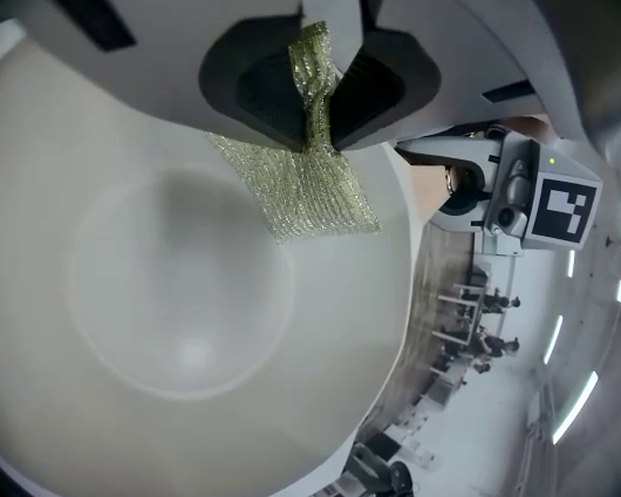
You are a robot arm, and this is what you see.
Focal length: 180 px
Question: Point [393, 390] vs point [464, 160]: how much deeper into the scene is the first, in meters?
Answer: 2.08

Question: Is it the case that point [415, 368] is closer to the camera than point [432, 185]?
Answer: No

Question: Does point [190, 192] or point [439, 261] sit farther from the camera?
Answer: point [439, 261]

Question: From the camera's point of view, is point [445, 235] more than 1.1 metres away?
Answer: Yes

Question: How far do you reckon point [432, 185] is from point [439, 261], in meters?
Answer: 3.21

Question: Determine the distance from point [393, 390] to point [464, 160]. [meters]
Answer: 3.29

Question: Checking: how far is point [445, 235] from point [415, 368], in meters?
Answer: 2.44

